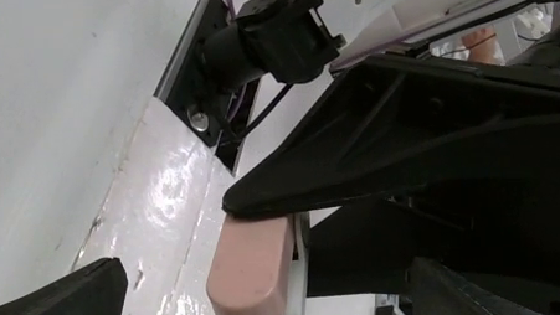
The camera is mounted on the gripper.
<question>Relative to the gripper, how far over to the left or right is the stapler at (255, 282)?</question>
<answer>0.003 metres to the left.</answer>
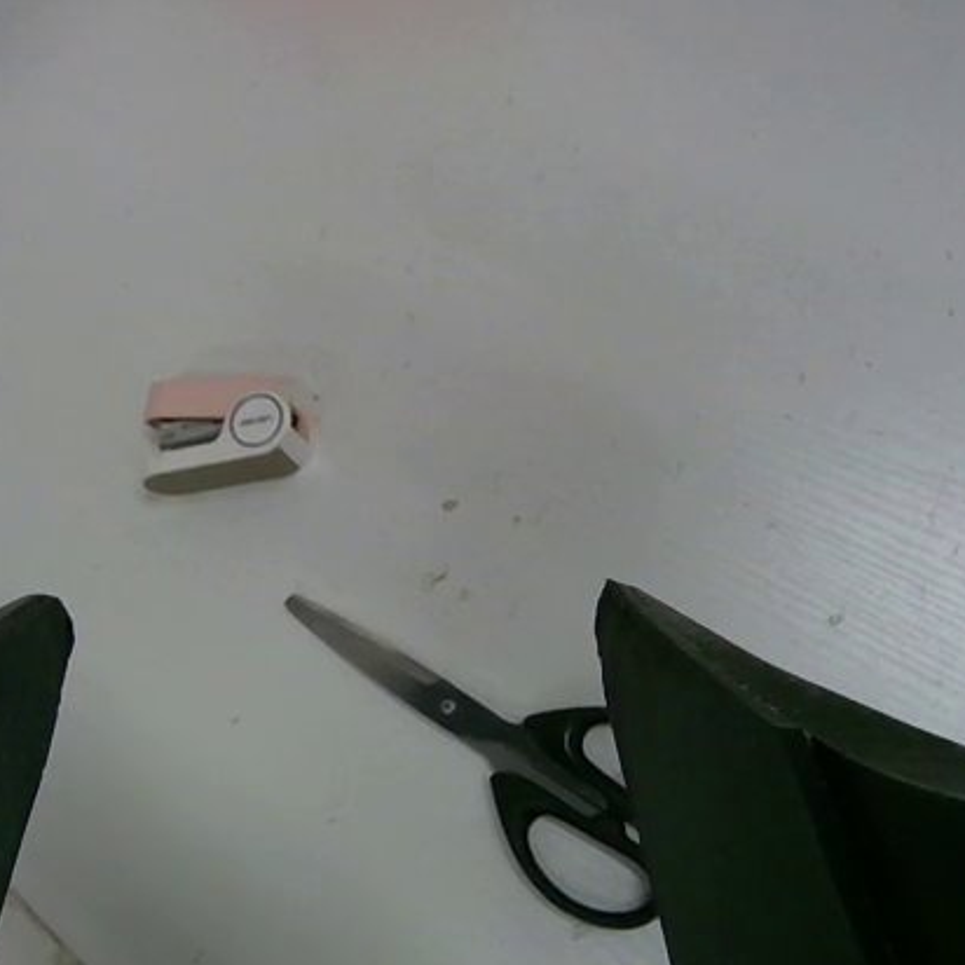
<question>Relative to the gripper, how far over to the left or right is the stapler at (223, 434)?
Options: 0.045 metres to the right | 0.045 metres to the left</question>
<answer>0.045 metres to the left</answer>
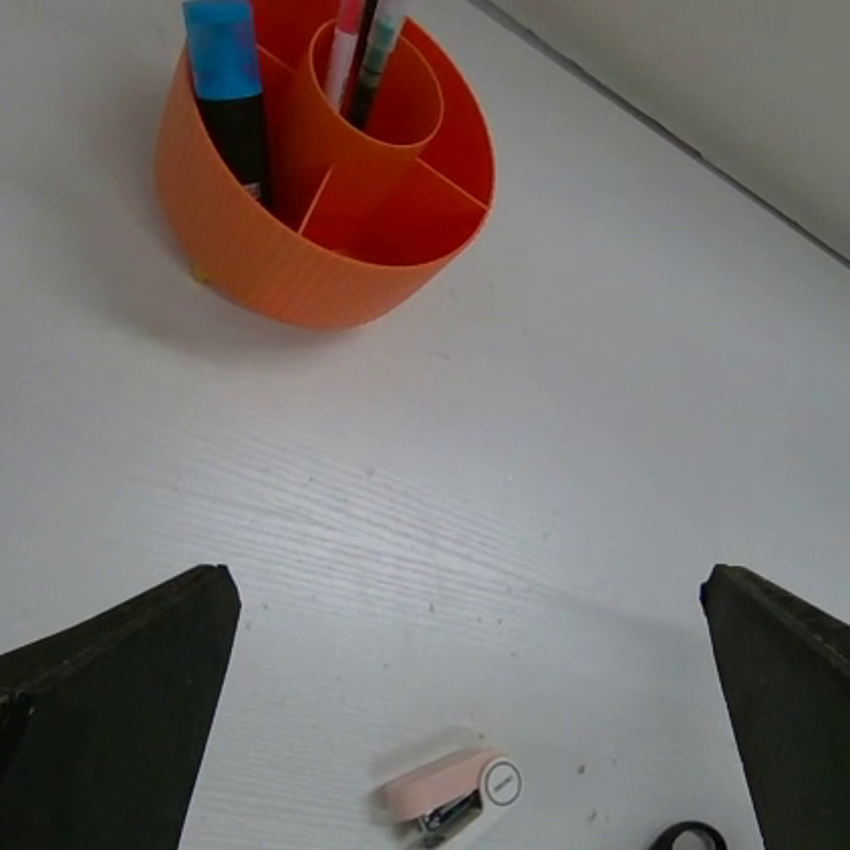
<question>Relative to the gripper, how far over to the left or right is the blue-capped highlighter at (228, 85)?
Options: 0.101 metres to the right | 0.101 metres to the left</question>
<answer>0.101 metres to the left</answer>
